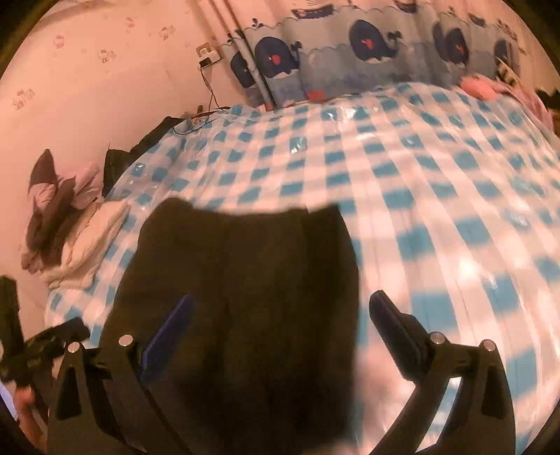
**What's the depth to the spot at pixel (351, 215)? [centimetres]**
Around 35.3 cm.

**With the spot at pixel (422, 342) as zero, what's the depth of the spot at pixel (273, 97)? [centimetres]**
About 78.8 cm further away.

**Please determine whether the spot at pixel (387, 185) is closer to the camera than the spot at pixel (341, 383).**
no

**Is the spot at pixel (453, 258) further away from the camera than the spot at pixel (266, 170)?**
no

